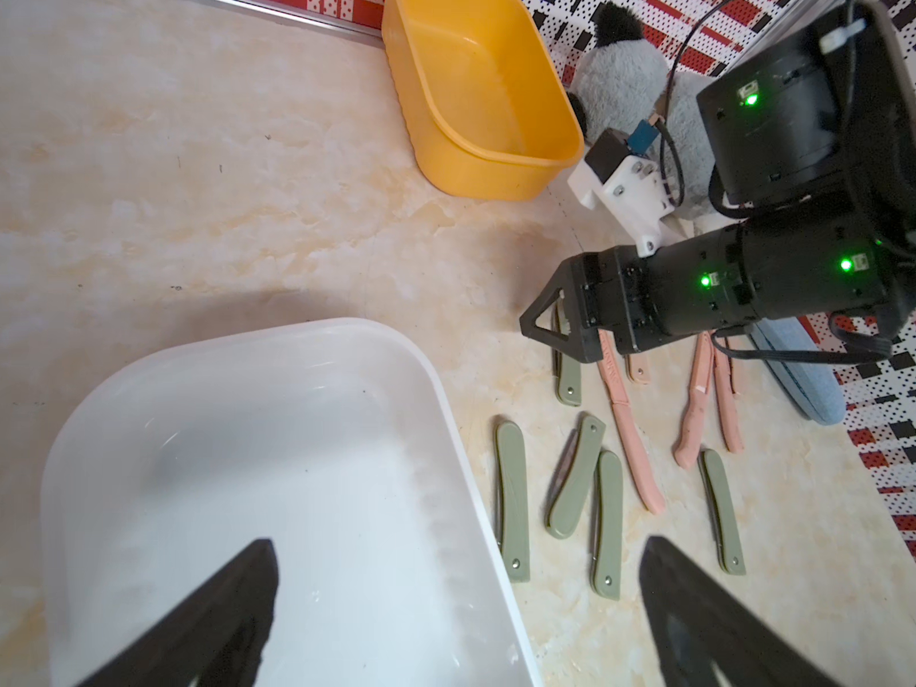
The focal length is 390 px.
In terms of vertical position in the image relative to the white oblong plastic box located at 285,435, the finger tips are further down.
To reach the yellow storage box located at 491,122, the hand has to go right.
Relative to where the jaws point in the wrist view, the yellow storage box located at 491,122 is 3.8 in up.
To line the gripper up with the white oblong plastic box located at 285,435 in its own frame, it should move 4.0 in to the left and 2.6 in down.
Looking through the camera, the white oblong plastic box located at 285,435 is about 9.2 in away.
